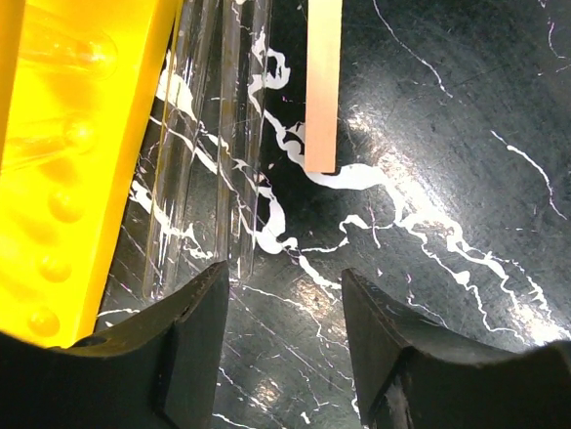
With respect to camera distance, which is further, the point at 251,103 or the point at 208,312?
the point at 251,103

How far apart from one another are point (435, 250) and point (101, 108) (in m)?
0.157

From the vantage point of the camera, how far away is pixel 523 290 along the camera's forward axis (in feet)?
0.582

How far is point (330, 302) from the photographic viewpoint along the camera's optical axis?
0.610ft

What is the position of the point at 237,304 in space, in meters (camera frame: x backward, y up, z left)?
(-0.190, -0.045, 0.024)

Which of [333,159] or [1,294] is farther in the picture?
[1,294]

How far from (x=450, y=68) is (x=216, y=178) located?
10.8cm

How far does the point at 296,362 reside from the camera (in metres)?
0.197

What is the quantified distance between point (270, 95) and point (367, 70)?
1.60 inches

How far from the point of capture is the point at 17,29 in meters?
0.082

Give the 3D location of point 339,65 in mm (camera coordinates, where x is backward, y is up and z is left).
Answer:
(-149, 58, -21)

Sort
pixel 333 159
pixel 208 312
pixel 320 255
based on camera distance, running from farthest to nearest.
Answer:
pixel 320 255
pixel 333 159
pixel 208 312

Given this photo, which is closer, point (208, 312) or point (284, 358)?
point (208, 312)

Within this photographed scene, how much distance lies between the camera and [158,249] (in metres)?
0.184

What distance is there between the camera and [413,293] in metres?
0.182

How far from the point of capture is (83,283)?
177mm

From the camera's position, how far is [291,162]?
0.551 ft

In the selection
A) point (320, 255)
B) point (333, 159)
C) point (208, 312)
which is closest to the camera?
point (208, 312)

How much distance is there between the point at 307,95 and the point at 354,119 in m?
0.023

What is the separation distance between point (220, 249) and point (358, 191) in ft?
0.231

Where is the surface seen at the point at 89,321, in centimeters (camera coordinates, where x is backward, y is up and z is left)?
(-19.1, -5.4, 9.9)

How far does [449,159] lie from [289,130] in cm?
7.0

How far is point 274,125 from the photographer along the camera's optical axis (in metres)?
0.164
